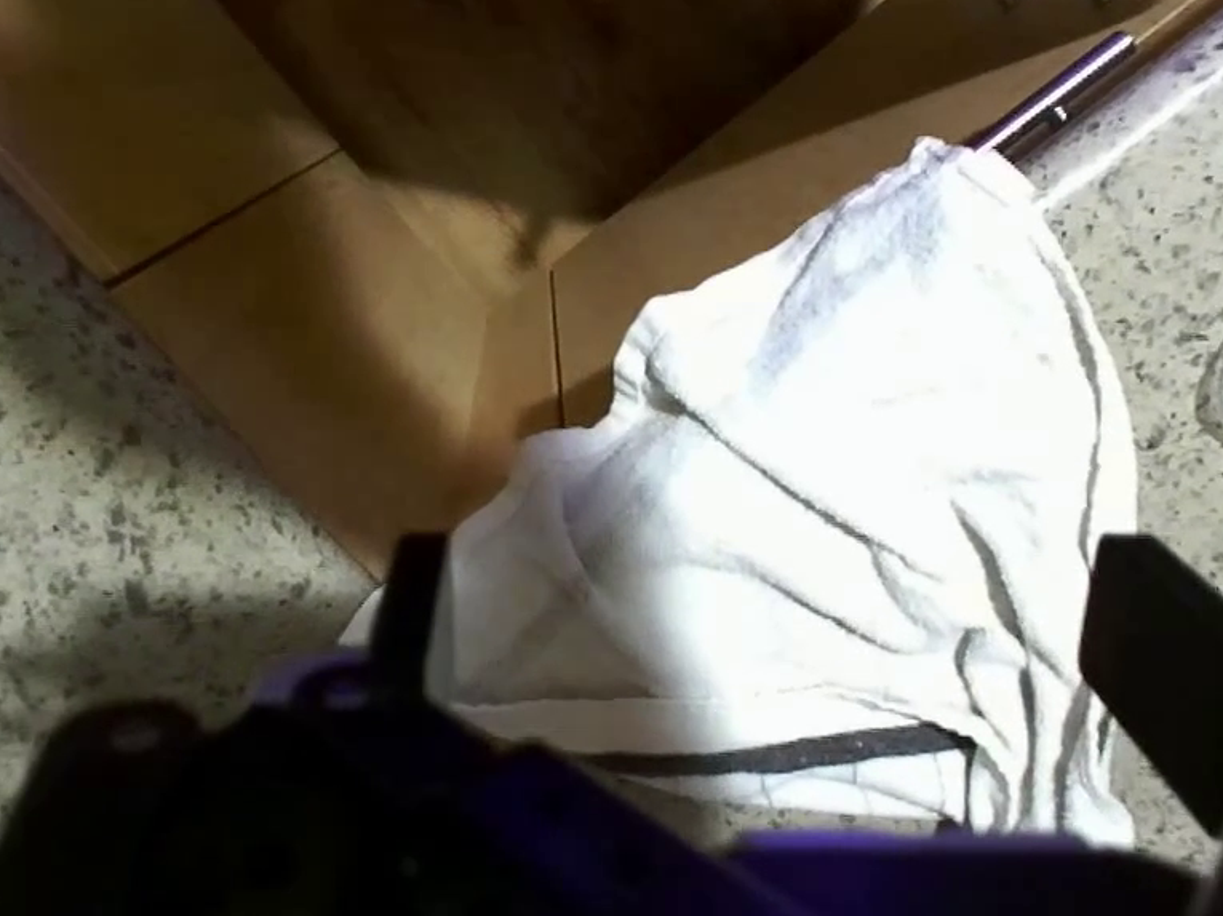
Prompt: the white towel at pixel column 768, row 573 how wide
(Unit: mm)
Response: 228 mm.

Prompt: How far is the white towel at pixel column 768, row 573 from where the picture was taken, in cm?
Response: 45.2 cm.

